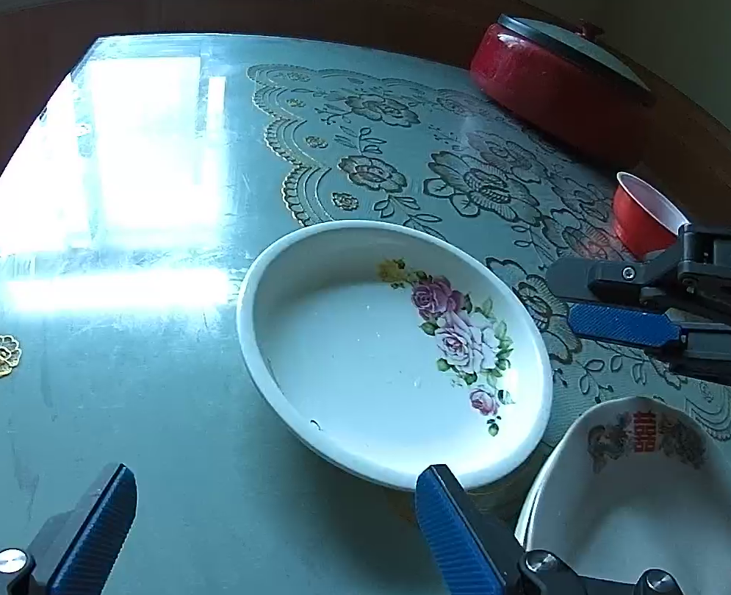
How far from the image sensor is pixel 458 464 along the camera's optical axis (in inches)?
7.15

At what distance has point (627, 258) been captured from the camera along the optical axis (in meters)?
0.414

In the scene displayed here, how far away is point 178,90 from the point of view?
16.40 inches

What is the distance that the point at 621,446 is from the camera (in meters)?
0.186

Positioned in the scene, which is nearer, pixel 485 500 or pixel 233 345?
pixel 485 500

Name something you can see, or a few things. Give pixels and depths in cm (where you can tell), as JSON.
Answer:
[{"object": "rose plate", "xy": [394, 351], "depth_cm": 22.6}, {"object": "red-lettered plate", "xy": [653, 539]}, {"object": "bare table", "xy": [146, 363], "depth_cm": 19.2}]

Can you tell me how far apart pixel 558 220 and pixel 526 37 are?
0.354 meters

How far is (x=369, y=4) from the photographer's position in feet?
3.886

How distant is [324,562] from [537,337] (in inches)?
6.07

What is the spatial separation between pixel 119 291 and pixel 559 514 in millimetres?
237

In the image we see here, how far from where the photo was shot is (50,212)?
0.246m

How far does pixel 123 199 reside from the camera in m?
0.272

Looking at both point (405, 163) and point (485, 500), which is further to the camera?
point (405, 163)

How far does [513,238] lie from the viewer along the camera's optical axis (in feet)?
1.179

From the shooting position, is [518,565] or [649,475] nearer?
[518,565]

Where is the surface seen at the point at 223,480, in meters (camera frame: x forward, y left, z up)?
(0.165, 0.056, -0.074)

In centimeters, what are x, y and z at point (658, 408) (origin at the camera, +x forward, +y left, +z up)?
(19.3, -15.5, -5.0)

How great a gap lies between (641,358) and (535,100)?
0.439m
